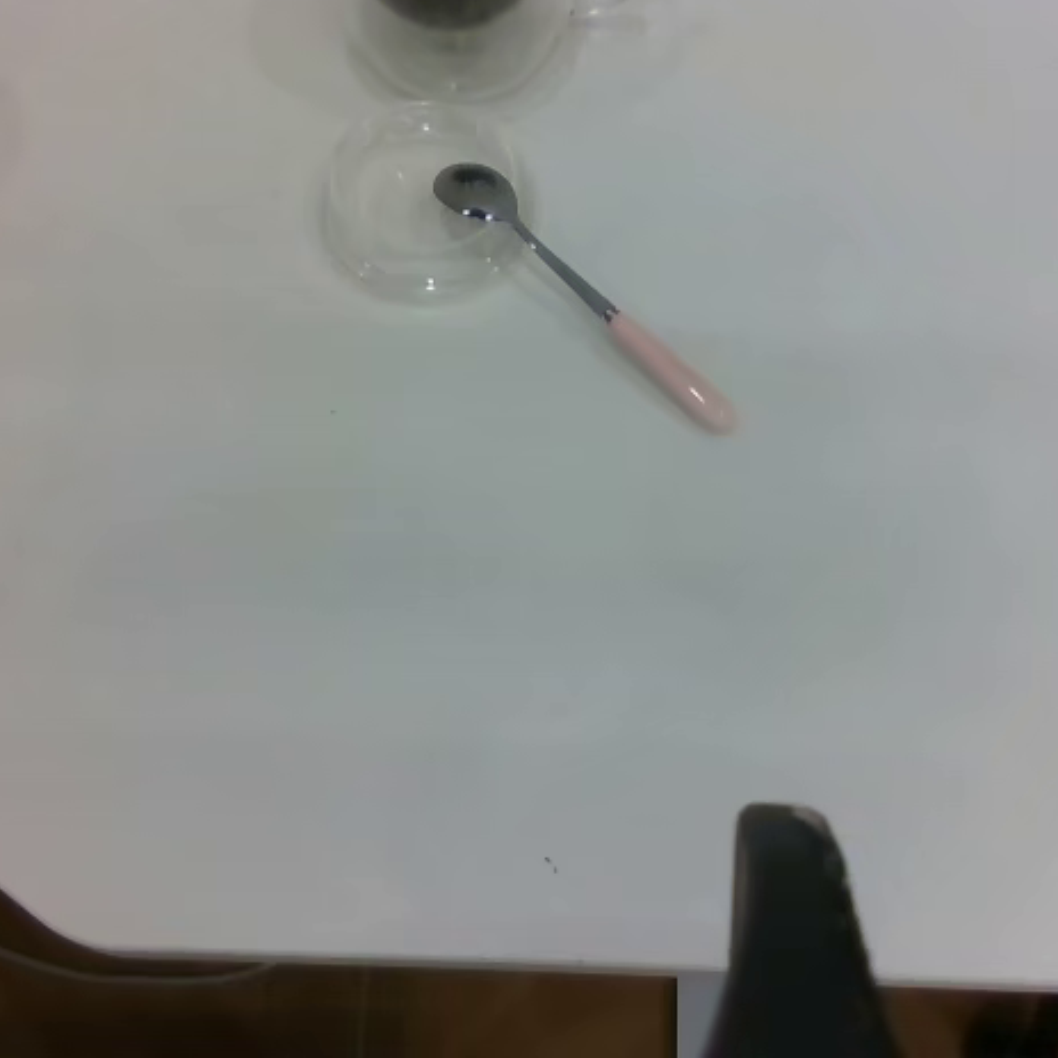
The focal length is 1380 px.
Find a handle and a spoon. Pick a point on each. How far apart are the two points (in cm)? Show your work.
Handle: pixel (698, 397), depth ≈ 53.7 cm
Spoon: pixel (470, 190), depth ≈ 57.6 cm
Gap across the image ≈ 12.7 cm
Depth gap = 57.6 − 53.7 = 3.9 cm
Distance = √(gap across the image² + depth gap²) = √(12.7² + 3.9²) = 13.3 cm
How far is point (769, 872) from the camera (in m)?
0.110
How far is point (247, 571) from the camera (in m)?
0.509
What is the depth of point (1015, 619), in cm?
49.9
